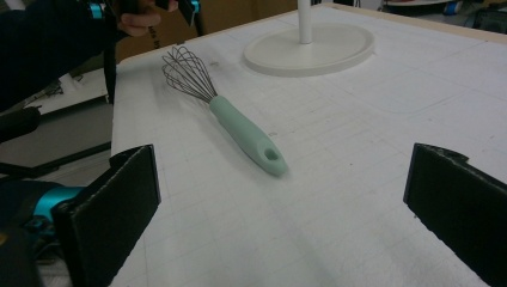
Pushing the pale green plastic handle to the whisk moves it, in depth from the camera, farther
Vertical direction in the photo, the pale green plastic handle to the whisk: up.
